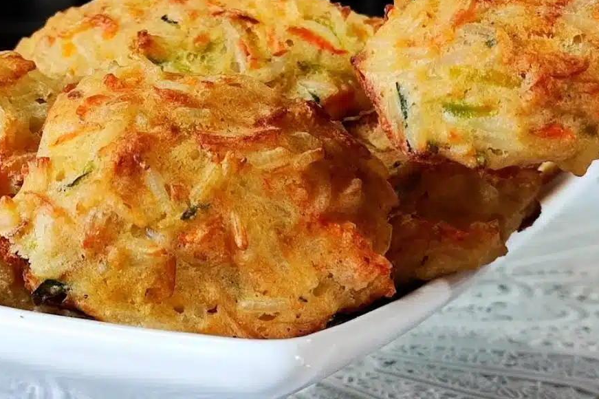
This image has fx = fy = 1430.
Q1. What's the real length of the baked rice fritter located at (x=197, y=207), longest dimension?
A1. 68 mm

